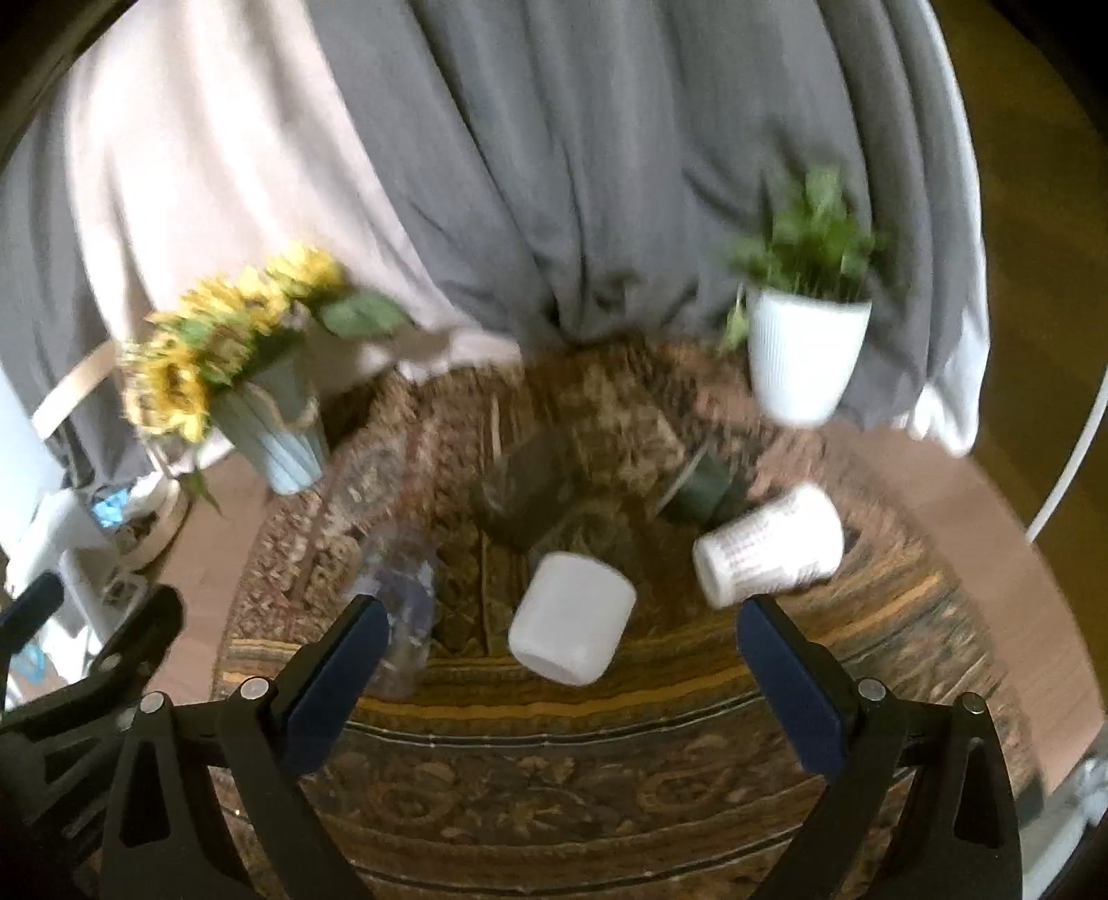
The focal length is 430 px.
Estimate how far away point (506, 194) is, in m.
0.383
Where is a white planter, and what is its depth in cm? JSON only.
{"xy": [805, 345], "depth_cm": 35.2}
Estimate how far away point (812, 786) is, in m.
0.174
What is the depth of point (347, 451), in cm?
50.9
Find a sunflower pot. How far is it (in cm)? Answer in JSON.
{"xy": [271, 414], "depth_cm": 38.2}
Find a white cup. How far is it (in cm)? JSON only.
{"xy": [575, 610], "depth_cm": 24.2}
